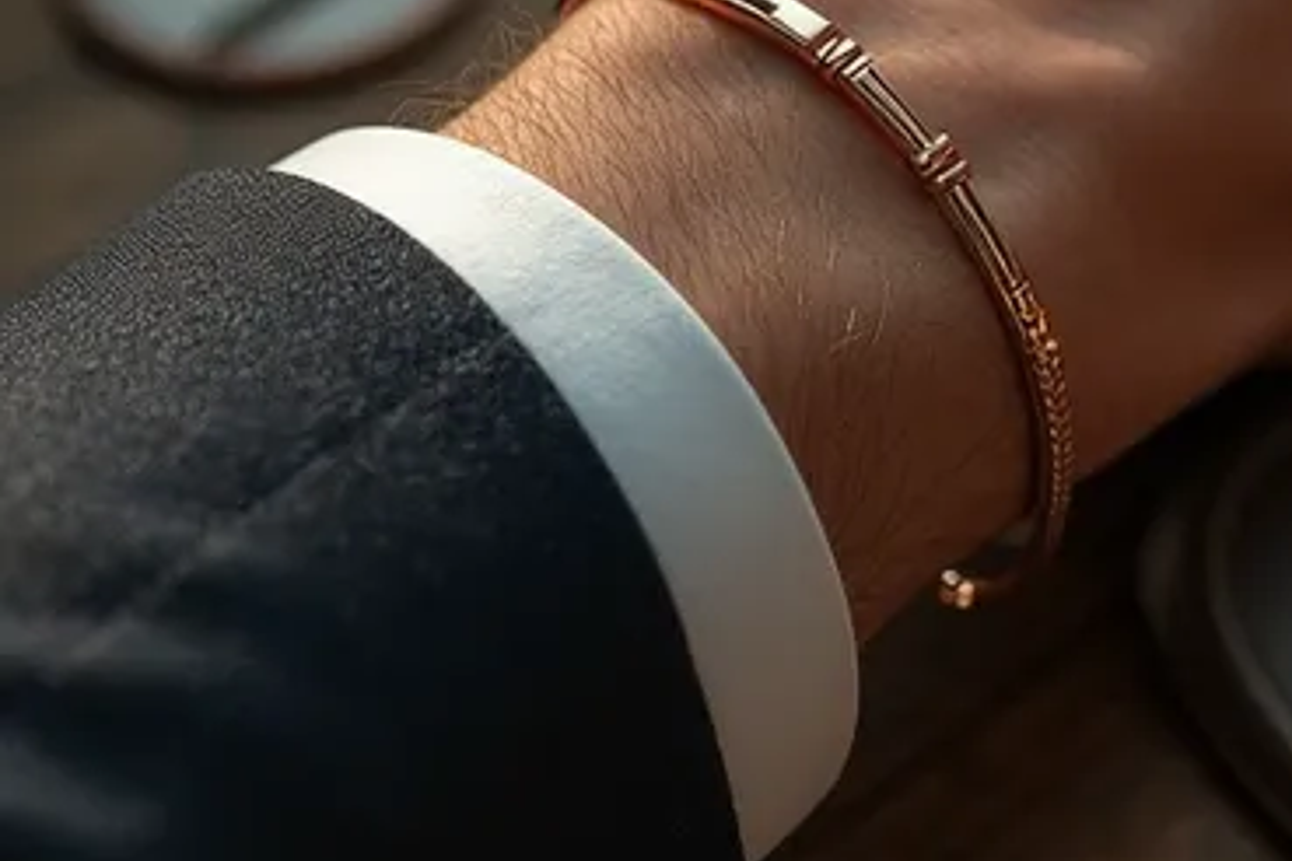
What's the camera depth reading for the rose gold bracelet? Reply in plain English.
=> About 51.5 cm from the camera.
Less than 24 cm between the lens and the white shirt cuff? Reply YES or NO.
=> NO
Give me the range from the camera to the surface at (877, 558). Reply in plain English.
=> It's roughly 50.9 cm from the lens.
